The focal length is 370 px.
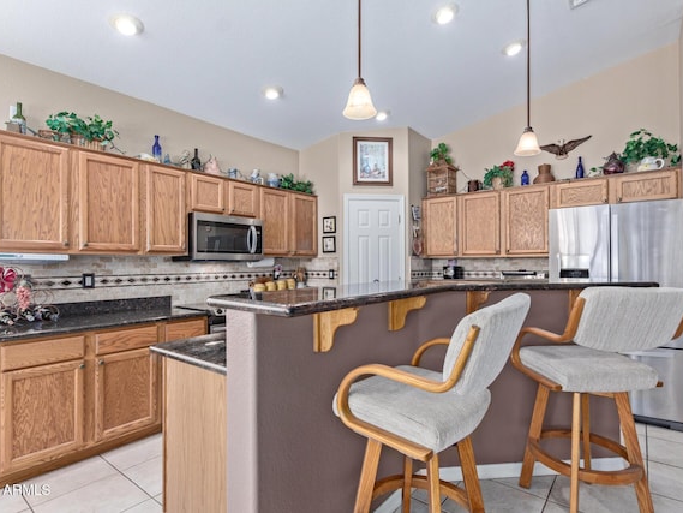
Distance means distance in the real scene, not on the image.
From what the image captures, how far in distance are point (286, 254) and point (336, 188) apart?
1.08 meters

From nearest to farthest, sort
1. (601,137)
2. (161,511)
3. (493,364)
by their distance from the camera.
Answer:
1. (493,364)
2. (161,511)
3. (601,137)

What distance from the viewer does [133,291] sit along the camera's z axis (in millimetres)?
3416

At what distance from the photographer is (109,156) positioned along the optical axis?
9.68 ft

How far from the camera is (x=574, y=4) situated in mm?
2957

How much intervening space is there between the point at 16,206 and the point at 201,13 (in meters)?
1.80

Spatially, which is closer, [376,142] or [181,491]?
[181,491]

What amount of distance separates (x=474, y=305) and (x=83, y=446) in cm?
271

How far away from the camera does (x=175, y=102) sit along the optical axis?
3.64 metres

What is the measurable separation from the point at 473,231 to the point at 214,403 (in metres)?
3.89

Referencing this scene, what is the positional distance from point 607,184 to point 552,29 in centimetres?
159

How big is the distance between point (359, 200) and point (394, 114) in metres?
1.10

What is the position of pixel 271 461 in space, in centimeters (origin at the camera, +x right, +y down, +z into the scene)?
(-25, 73, 132)

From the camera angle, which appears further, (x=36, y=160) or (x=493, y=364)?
(x=36, y=160)

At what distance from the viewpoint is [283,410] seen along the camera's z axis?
54.1 inches

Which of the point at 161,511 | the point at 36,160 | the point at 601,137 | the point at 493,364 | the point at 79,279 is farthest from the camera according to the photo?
the point at 601,137

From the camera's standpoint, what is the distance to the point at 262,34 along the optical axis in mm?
2915

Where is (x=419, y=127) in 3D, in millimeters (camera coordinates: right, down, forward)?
(1032, -1695, 4882)

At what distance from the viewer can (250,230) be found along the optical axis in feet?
13.1

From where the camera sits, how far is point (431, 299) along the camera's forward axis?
6.84 ft

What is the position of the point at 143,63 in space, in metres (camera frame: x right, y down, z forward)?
(-1.60, -1.56, 3.03)

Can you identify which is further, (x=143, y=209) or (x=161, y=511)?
(x=143, y=209)

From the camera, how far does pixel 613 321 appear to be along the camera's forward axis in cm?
153
